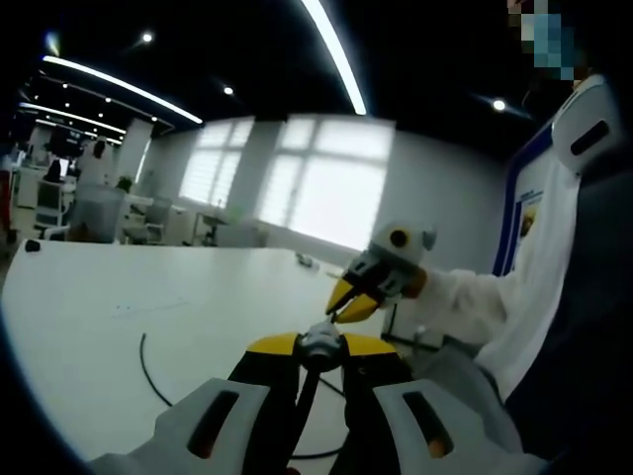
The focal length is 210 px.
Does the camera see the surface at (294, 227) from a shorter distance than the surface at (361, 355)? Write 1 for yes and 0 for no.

0

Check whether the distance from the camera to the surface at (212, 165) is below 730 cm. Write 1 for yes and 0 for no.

1

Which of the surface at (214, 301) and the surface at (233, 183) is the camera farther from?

surface at (233, 183)

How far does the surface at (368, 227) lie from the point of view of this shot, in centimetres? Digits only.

239

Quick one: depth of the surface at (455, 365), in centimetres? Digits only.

22

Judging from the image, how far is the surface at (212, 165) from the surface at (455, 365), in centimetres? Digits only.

403

